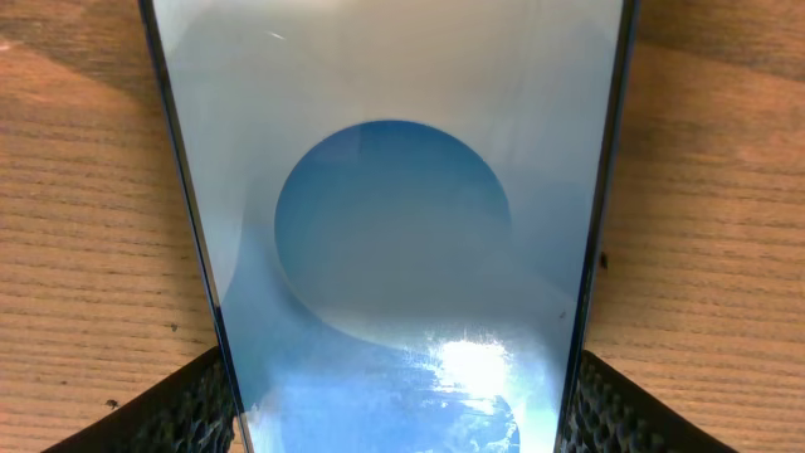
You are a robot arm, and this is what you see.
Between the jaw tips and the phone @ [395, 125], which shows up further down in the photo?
The jaw tips
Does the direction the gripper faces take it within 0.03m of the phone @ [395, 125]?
No
